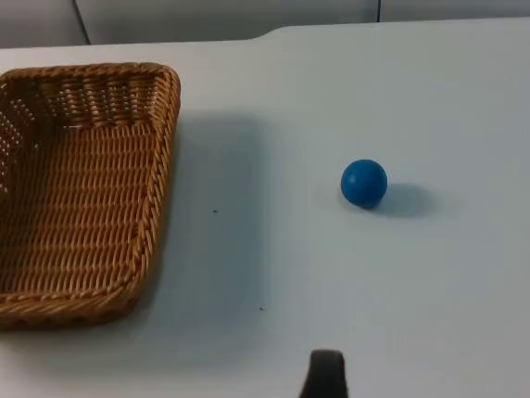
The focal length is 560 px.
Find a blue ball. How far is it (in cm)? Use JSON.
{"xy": [363, 185], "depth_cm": 50.3}
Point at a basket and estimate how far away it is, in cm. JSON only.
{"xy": [87, 130], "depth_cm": 61.2}
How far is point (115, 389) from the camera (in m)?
0.425
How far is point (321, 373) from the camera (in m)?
0.105
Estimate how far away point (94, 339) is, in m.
0.454
